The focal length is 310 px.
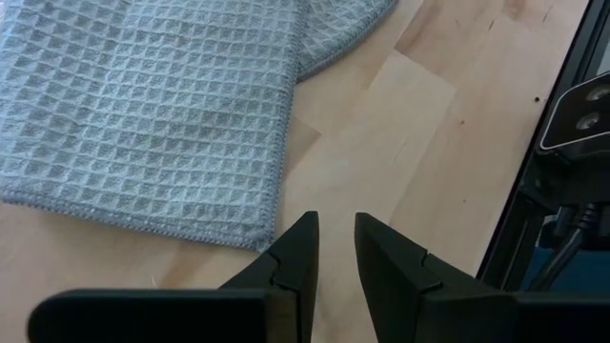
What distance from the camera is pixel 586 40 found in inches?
8.44

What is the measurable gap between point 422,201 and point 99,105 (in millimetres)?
168

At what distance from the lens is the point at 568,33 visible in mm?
214

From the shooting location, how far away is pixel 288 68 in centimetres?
16.2

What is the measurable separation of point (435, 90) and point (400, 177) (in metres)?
0.061

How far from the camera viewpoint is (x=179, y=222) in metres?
0.137

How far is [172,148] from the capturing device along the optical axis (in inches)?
5.70

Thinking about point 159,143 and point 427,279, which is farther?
point 159,143

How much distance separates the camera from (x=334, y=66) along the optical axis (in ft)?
0.581

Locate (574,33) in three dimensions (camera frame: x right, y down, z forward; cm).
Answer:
(18.8, -9.9, 21.6)

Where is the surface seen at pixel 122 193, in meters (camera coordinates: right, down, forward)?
(-0.081, 0.008, 0.134)

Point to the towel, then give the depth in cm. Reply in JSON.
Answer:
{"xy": [143, 124], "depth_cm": 14.5}

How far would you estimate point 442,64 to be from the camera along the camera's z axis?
0.190 meters

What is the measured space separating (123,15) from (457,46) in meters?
0.195

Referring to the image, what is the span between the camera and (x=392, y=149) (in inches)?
6.68

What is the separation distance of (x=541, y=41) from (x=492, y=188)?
4.65 inches

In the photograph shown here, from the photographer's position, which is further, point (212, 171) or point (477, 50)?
point (477, 50)

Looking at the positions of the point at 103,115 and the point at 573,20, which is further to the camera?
the point at 573,20
